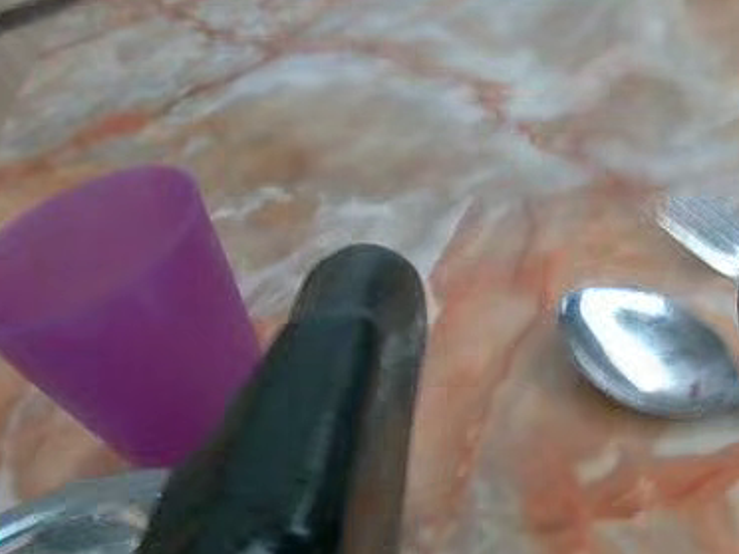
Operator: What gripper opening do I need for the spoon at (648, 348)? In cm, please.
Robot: Close to 4.8 centimetres.
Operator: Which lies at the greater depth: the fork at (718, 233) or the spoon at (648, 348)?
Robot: The fork lies farther out.
